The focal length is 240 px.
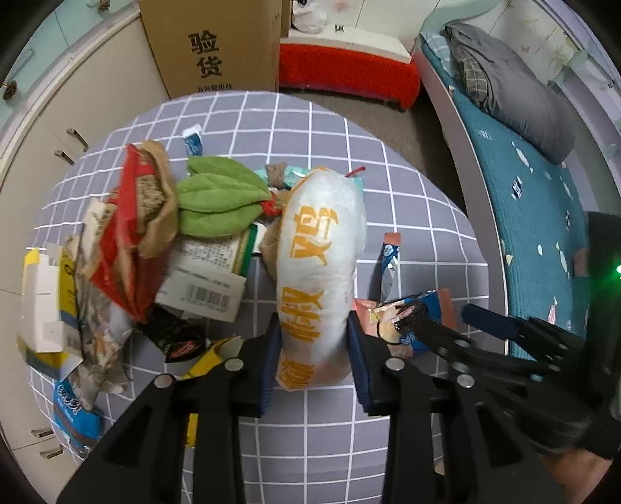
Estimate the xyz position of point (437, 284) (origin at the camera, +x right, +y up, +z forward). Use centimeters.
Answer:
(11.2, -2.3, 19.2)

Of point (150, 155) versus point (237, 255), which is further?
point (237, 255)

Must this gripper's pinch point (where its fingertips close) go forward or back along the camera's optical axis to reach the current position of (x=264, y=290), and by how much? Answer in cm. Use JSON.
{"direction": "forward", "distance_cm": 4.6}

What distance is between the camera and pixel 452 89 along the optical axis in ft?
2.45

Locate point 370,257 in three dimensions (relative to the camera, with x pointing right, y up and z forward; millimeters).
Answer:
(48, 2, 191)

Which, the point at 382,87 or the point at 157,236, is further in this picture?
the point at 382,87

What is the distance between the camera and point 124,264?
87 mm

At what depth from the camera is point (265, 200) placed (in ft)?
0.52

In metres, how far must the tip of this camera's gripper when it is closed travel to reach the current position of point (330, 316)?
0.03

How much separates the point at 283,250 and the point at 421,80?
57.61 inches

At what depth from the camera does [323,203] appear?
4.00 inches

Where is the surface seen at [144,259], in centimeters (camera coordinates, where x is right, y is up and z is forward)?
(-7.5, 0.0, 8.7)

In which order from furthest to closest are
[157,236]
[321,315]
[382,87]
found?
[382,87] → [321,315] → [157,236]

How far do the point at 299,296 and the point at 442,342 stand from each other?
0.09 metres

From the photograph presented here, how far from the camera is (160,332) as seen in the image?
0.15 m

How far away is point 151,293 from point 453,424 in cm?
14.5

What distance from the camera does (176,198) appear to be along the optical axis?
10.4 cm

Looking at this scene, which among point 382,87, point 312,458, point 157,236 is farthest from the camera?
point 382,87

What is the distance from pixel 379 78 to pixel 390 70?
8.1 cm

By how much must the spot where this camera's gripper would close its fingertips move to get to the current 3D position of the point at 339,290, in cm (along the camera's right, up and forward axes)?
(1.2, 2.1, -2.4)

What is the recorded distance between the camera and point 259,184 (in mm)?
158

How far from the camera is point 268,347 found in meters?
0.09

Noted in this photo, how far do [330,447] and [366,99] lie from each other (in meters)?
1.58

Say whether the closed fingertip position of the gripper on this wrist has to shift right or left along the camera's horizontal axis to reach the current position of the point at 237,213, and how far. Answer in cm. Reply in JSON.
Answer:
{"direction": "left", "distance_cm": 4.5}

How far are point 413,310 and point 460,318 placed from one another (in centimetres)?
5.9

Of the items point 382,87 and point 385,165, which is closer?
point 385,165

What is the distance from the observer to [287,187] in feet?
0.62
